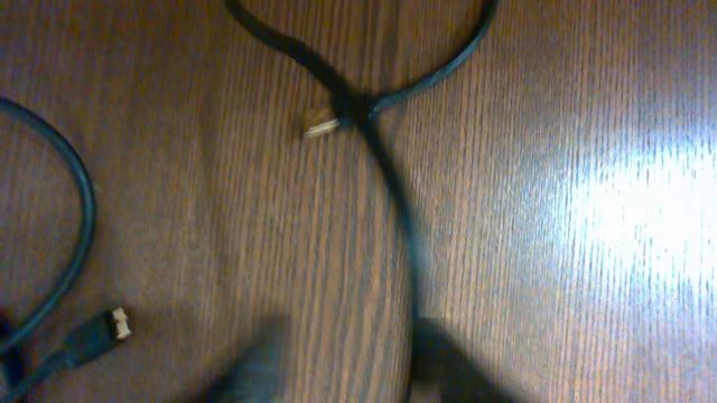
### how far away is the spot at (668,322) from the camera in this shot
15.3 centimetres.

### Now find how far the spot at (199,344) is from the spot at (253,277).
3.8 centimetres.

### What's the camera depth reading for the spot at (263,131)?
17.1 centimetres.

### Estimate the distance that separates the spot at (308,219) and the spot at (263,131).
4.7 centimetres.

